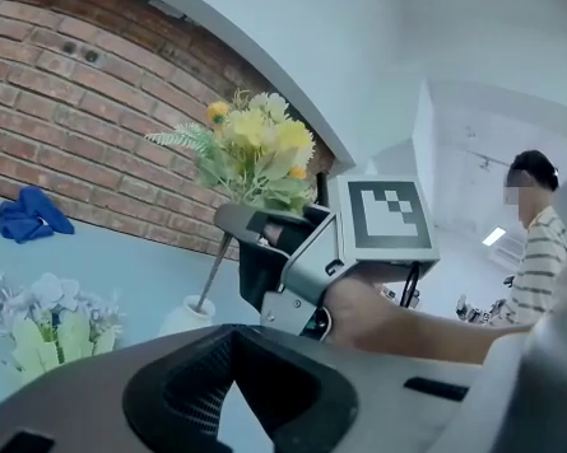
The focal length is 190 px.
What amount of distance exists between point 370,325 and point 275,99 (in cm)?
24.9

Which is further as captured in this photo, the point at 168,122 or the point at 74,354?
the point at 168,122

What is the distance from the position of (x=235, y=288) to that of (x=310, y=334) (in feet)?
1.548

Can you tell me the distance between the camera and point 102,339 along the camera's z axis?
0.416 ft

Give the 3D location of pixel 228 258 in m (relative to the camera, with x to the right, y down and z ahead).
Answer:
(-0.226, 0.138, 0.776)

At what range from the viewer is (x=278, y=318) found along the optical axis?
0.134 meters

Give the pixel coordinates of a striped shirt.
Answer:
(540, 242)

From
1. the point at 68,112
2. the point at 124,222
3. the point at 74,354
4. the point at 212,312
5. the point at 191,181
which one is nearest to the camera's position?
the point at 74,354

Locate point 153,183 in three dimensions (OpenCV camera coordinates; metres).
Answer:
(-0.373, -0.131, 0.473)

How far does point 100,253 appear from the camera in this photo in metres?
0.302

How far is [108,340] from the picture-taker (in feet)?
0.431

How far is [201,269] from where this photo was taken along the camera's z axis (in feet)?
1.811

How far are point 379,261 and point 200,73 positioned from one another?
0.658m

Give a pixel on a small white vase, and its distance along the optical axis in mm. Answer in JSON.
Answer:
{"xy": [189, 318], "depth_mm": 167}

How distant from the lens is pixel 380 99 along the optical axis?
36.41 inches

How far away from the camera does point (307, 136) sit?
214mm

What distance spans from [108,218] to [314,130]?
2.886 feet

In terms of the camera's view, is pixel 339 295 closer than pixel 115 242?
Yes

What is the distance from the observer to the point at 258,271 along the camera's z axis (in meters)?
0.185
